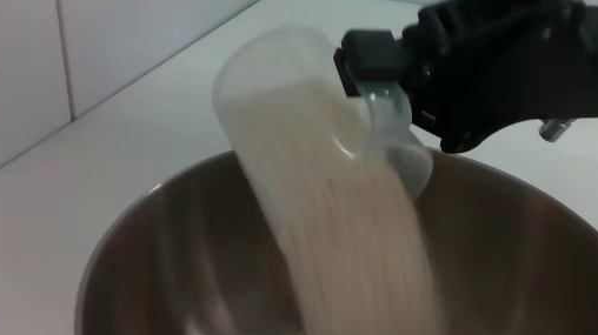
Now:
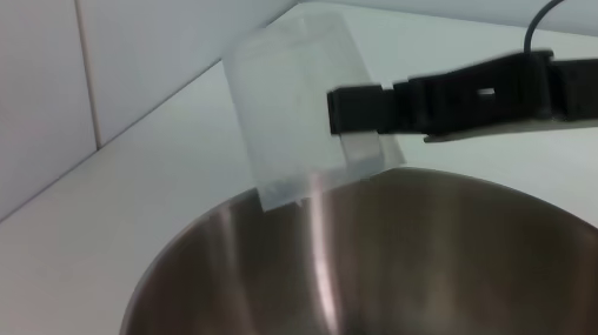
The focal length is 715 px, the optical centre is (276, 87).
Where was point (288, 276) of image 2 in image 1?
[255, 244]
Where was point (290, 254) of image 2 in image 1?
[257, 222]
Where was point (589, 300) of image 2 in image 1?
[547, 271]
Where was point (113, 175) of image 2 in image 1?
[86, 146]
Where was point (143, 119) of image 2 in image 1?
[119, 93]
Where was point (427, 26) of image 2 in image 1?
[407, 14]
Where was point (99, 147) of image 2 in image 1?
[73, 118]
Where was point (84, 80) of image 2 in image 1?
[59, 50]
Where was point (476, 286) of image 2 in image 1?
[439, 258]
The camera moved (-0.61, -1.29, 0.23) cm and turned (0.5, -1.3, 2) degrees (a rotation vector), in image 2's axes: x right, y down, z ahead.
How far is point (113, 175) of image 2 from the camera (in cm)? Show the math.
Match in image 1: (86, 146)
Lens distortion: small
Without the rotation = (86, 146) rotated by (-0.5, 1.3, -2) degrees = (105, 158)
Disparity in y = 158 - 175 = -17 px
Pixels from centre = 158 - 87 = 71 px
Depth = (focal length × move down - pixels from centre × move ahead) / disparity = (715 × (-1.29) - 71 × 0.23) / (-17) = (-922.35 - 16.33) / (-17) = -938.68 / (-17) = 55.2 cm
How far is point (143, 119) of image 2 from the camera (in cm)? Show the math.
Match in image 1: (119, 93)
Lens distortion: small
Without the rotation = (119, 93) rotated by (-0.5, 1.3, -2) degrees = (136, 104)
Disparity in y = 104 - 119 = -15 px
Pixels from centre = 104 - 87 = 17 px
Depth = (focal length × move down - pixels from centre × move ahead) / disparity = (715 × (-1.29) - 17 × 0.23) / (-15) = (-922.35 - 3.91) / (-15) = -926.26 / (-15) = 61.8 cm
